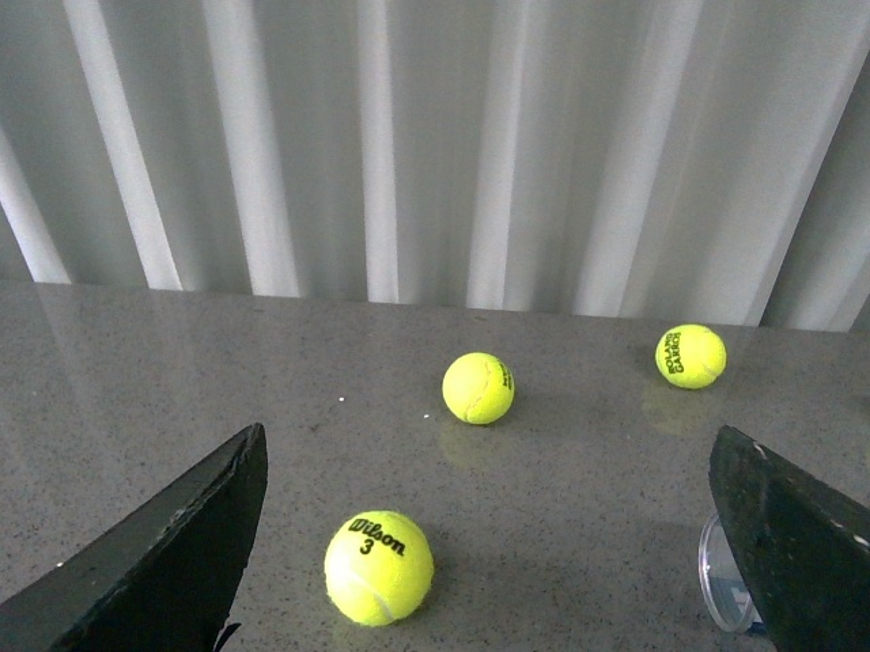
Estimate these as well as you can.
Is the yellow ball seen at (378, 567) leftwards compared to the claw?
yes

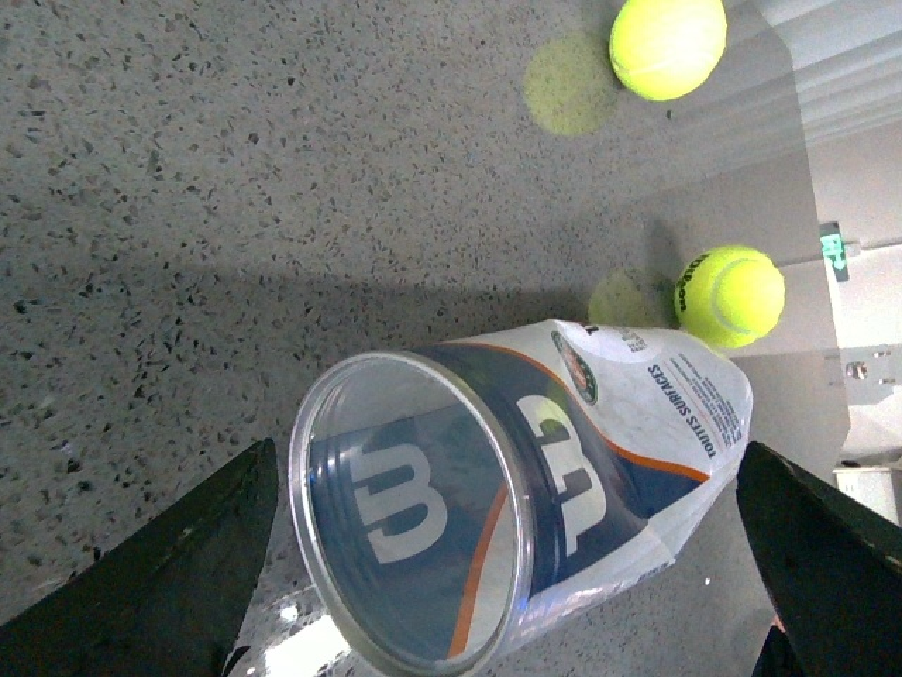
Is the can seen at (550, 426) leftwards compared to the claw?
no

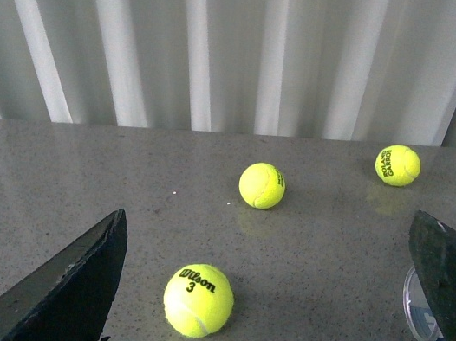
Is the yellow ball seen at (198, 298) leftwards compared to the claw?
yes

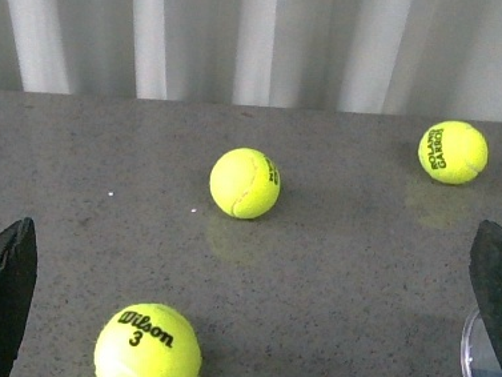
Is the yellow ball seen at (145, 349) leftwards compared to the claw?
yes

